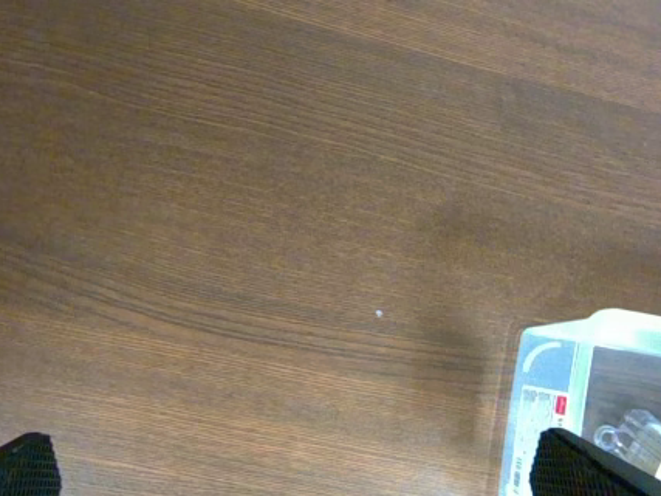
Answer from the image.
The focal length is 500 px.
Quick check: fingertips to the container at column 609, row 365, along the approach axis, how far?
Around 27.2cm forward.

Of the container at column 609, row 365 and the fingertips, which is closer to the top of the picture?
The container at column 609, row 365 is nearer the top of the picture than the fingertips.

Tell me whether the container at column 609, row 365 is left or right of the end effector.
Easy: right.

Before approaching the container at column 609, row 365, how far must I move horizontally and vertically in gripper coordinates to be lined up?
It's 25.7cm right and 17.4cm down in the gripper's frame.

